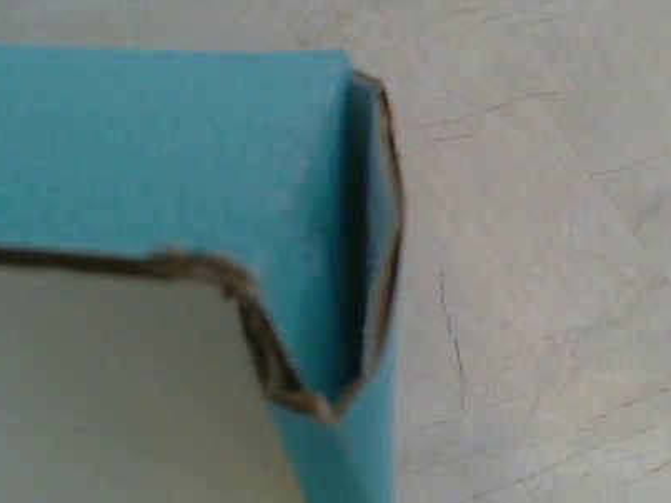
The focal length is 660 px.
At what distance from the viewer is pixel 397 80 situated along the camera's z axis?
226 mm

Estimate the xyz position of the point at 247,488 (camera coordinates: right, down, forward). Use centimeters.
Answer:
(-2.4, 6.4, 17.3)

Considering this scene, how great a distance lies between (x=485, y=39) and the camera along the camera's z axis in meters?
0.238

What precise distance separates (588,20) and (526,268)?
102 mm

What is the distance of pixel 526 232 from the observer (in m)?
0.230

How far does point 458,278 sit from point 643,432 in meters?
0.092

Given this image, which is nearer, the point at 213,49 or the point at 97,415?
the point at 97,415

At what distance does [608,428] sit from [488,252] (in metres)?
0.078

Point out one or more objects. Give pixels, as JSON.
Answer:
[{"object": "paper box", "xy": [97, 140]}]

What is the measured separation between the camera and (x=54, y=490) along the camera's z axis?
16.4 centimetres

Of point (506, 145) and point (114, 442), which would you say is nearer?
point (114, 442)

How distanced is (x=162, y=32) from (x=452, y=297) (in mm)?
125

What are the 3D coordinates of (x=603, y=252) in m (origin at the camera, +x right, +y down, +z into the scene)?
(0.099, 0.000, 0.237)

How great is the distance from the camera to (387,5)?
0.230m

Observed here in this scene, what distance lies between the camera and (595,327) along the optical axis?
0.231m

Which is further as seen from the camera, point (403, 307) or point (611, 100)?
point (611, 100)

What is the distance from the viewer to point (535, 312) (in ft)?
0.743

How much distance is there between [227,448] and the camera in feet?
0.559
